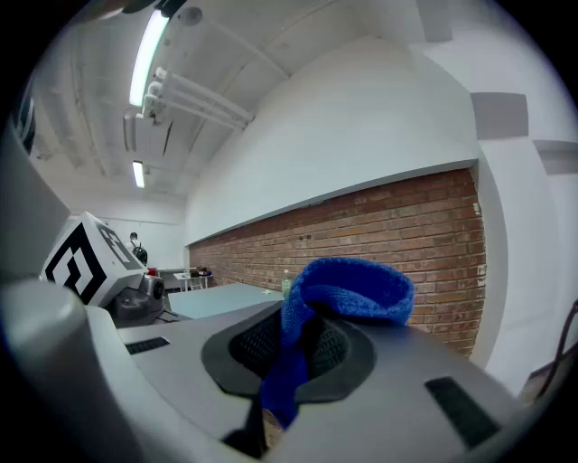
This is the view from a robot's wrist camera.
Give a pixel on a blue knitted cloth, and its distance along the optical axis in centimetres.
(352, 288), 9 centimetres

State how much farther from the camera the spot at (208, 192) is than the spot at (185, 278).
38 centimetres

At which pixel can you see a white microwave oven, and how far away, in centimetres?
Not in view

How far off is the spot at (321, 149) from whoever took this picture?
80 centimetres

